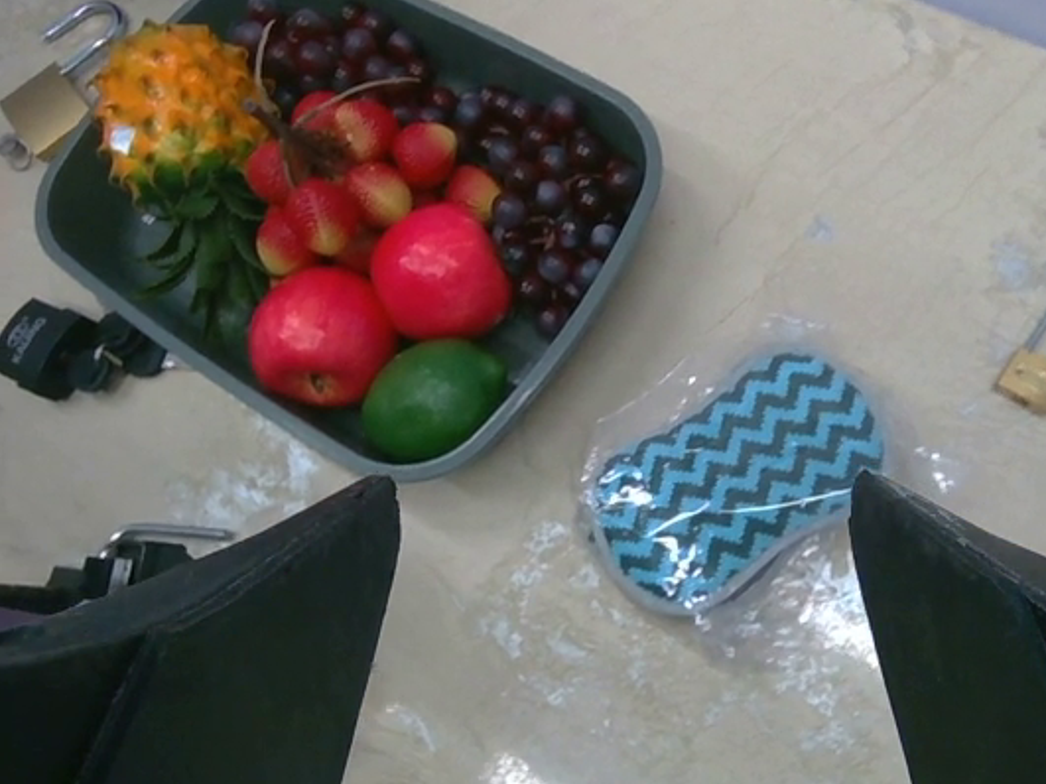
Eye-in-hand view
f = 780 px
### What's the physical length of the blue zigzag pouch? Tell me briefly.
It's 0.150 metres long.

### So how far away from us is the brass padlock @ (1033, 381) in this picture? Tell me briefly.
Somewhere near 0.412 metres.

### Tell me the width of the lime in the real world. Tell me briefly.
The lime: about 0.076 metres.

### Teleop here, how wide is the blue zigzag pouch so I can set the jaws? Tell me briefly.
Something like 0.079 metres.

